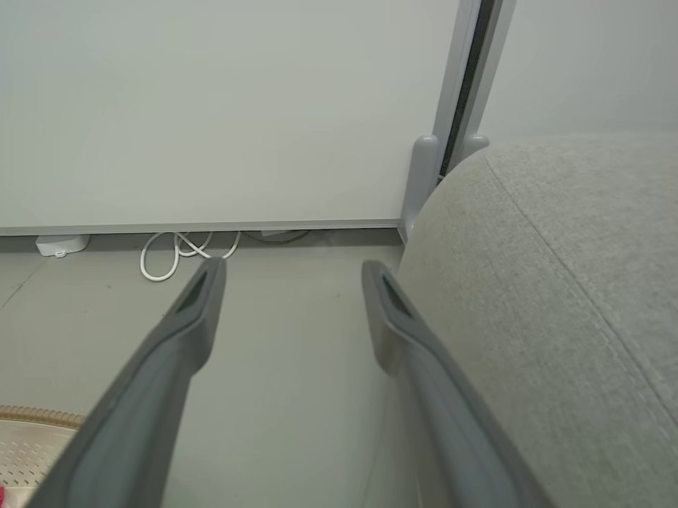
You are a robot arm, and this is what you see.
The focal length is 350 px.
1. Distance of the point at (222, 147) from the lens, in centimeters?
I'd estimate 54 centimeters.
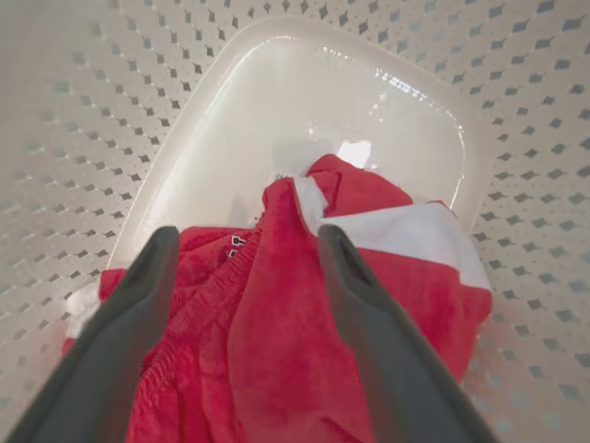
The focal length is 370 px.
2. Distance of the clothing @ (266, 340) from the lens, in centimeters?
I'd estimate 15 centimeters.
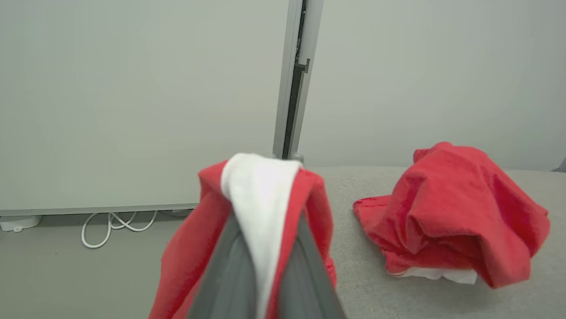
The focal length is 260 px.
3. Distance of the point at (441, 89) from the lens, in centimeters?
I'd estimate 75 centimeters.
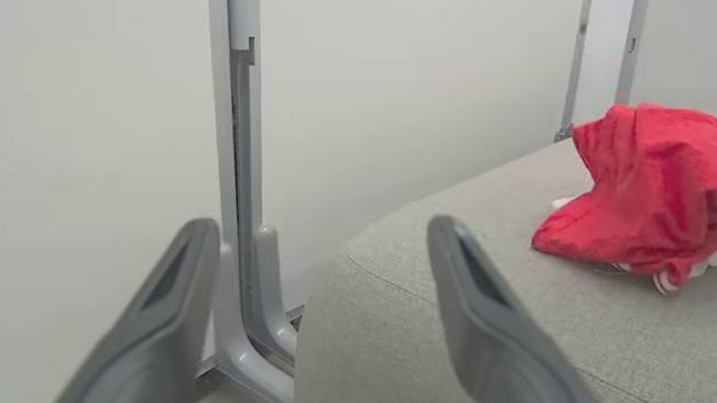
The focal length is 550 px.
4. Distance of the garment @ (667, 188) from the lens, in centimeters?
I'd estimate 38 centimeters.
